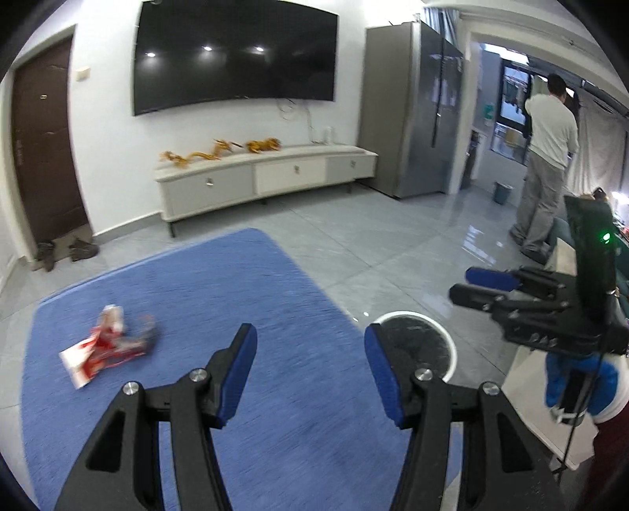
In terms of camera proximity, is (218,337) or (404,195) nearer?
(218,337)

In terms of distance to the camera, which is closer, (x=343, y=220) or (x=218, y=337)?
(x=218, y=337)

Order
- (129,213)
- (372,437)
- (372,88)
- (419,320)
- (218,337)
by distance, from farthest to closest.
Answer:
1. (372,88)
2. (129,213)
3. (419,320)
4. (218,337)
5. (372,437)

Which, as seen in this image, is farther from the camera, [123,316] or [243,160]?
[243,160]

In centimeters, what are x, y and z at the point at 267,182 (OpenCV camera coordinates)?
(-30.2, -57.8, 159.5)

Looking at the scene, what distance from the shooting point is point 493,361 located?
29.19 inches

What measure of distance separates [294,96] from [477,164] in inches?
118.60

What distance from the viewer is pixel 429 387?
0.070 m

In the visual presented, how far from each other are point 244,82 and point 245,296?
63.85 inches

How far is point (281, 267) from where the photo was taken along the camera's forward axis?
1.478ft

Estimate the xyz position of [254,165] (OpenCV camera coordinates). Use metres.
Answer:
(-0.371, -0.657, 1.470)

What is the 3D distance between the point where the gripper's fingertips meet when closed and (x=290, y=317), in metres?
0.232

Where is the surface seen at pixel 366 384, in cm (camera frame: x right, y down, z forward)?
(7.1, 15.0, 27.1)

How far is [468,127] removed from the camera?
2.003 meters

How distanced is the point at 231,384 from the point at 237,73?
71.33 inches

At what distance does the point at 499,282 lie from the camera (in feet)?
0.619

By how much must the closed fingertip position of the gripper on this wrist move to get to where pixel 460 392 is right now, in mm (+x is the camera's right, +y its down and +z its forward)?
(58, 14, -61)

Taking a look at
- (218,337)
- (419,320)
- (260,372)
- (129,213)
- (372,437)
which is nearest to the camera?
(372,437)

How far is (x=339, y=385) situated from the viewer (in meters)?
0.271

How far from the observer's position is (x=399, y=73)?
1.455 metres

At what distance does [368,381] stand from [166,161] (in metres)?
1.708

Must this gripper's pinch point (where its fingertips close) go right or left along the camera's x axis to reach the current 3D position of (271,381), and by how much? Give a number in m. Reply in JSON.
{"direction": "left", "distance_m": 0.048}

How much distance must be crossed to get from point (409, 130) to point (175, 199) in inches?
72.26

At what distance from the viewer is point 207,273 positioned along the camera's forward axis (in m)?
0.425

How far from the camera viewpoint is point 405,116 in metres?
1.624

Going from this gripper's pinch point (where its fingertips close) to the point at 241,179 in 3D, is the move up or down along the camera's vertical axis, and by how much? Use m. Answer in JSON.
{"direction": "up", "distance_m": 0.595}

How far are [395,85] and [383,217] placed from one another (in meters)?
1.205
